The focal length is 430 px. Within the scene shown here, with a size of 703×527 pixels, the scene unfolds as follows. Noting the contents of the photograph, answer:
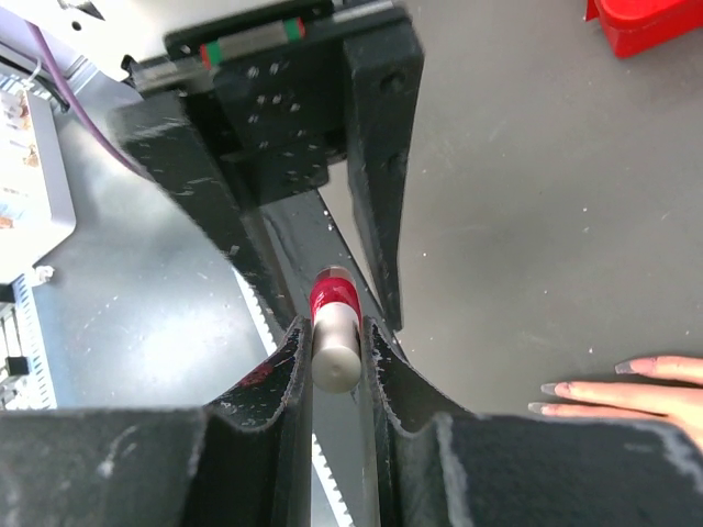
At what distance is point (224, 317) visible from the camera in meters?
0.479

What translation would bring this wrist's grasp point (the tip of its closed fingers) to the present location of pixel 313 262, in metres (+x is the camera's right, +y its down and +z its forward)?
(-0.035, -0.024, 0.292)

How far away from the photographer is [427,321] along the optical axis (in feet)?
1.263

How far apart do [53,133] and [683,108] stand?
0.796m

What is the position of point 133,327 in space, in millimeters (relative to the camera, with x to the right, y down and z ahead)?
(-273, 76, 536)

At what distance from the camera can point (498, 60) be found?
39.2cm

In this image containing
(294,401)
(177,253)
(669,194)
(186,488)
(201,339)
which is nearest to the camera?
(186,488)

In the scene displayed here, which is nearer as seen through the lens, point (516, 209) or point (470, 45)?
point (516, 209)

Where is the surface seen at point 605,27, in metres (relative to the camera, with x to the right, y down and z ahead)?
(0.208, -0.196, 0.348)

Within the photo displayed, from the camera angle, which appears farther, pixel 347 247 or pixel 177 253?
pixel 177 253

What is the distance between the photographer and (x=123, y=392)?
1.733 ft

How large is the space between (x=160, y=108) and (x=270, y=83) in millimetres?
32

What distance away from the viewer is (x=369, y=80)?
0.122 meters

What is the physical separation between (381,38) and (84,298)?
1.992ft

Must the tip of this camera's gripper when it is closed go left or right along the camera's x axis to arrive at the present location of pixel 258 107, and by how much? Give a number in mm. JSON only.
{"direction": "left", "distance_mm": 26}

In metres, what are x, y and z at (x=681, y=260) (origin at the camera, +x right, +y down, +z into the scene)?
(0.242, -0.005, 0.312)

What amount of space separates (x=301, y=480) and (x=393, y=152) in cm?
10.7

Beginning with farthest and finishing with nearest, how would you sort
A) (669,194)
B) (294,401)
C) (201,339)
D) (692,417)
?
(201,339) > (669,194) > (692,417) > (294,401)

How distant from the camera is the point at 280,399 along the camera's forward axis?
8.1 centimetres

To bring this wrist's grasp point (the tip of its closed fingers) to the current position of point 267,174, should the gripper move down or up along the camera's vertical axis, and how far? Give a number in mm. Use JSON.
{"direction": "up", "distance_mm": 59}

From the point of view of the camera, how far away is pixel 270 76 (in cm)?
12.6

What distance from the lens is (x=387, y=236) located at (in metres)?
0.169

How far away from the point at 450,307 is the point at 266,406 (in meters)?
0.318

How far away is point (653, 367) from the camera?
0.980ft

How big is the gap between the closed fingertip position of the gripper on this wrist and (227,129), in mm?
79

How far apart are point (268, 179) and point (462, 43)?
12.53 inches

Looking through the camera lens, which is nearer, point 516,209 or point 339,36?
point 339,36
